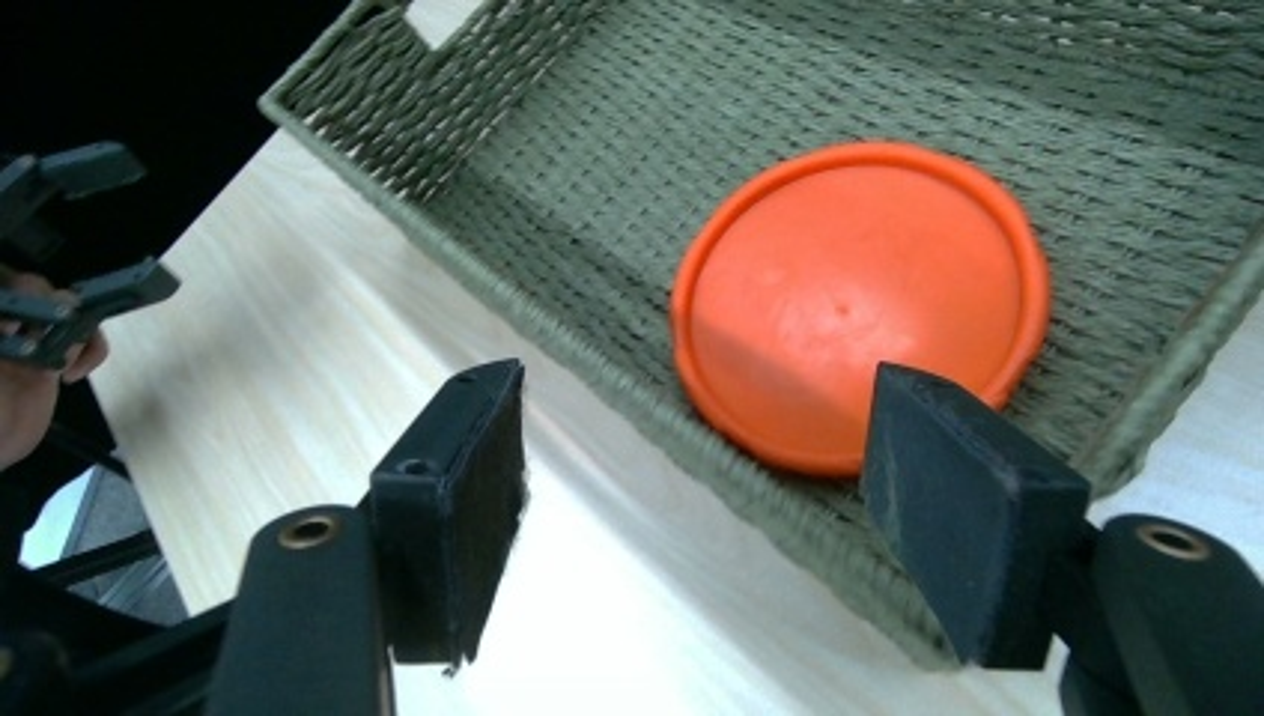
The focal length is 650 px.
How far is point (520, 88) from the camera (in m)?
0.423
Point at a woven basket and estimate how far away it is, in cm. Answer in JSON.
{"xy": [550, 141], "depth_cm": 40.6}
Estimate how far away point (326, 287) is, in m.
0.445
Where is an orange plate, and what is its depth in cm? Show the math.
Pixel: (863, 261)
Endpoints: (683, 384), (1024, 220)
Apparent span = √((1024 − 683)² + (384 − 220)²) = 378 px
Real span ≈ 14.7 cm
Depth = focal length × real span ÷ apparent span = 650 × 14.7 ÷ 378 = 25.3 cm
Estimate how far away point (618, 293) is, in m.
0.339
